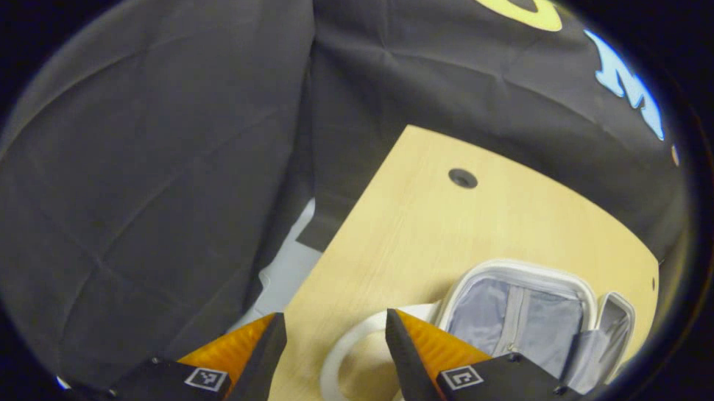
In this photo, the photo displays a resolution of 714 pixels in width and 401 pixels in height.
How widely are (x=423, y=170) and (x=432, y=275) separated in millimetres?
235

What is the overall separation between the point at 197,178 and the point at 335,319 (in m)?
0.467

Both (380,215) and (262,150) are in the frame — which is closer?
(380,215)

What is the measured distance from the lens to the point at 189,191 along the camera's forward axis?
1.438ft

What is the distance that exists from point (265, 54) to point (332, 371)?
747 millimetres

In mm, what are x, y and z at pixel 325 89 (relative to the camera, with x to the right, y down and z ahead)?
(-107, -482, 789)

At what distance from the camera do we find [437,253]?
301mm

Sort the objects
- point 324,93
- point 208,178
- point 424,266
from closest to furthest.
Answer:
point 424,266
point 208,178
point 324,93

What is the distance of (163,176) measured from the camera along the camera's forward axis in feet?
1.176

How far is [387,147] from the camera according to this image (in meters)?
0.846

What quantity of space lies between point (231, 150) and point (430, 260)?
21.16 inches

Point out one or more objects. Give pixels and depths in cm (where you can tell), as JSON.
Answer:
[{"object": "small white suitcase", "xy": [519, 311]}, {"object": "wooden table", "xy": [423, 222], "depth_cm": 33.9}, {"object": "pale floor strip", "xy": [287, 267], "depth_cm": 103.1}]

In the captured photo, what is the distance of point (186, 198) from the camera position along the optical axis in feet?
1.428

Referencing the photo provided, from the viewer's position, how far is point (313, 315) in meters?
0.228

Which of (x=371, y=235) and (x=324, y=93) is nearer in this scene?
(x=371, y=235)

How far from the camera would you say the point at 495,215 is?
0.361m

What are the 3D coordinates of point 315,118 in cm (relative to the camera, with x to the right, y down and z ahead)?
(-16.2, -38.5, 88.8)

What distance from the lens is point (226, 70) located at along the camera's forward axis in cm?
39.5
